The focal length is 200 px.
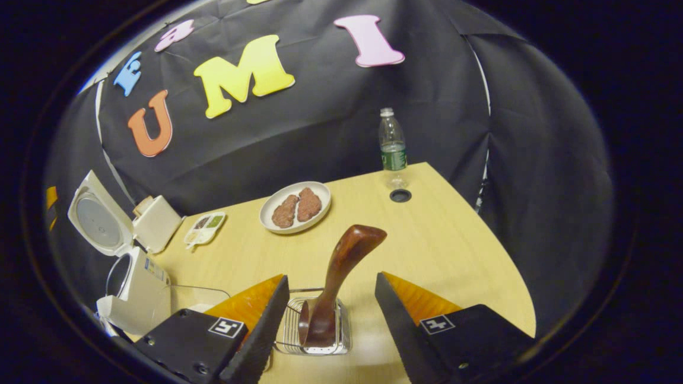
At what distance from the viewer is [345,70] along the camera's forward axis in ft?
1.647

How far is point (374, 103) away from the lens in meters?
0.560

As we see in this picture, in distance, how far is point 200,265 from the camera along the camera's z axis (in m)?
0.361

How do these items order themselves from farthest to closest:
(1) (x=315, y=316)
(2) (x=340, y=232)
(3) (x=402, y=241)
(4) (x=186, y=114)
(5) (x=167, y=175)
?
(5) (x=167, y=175) > (4) (x=186, y=114) > (2) (x=340, y=232) > (3) (x=402, y=241) > (1) (x=315, y=316)

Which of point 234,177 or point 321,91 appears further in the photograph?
point 234,177

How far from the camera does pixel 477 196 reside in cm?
76.5

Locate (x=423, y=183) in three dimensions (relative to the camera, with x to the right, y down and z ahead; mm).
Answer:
(206, -26, 451)

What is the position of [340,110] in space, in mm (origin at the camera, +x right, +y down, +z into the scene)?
(2, -297, 566)

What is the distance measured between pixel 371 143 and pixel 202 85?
68.8 cm

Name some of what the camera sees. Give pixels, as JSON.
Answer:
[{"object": "wire chopstick holder", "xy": [314, 326]}, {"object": "dark brown wooden spoon", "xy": [336, 274]}]

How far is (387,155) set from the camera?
1.349 ft

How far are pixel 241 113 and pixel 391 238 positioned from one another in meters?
0.625

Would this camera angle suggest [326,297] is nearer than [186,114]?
Yes

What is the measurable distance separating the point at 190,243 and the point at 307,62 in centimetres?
75.5

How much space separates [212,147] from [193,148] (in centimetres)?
9.9

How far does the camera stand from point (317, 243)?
36.4 centimetres

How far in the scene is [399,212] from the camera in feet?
1.262

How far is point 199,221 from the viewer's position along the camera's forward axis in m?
0.547
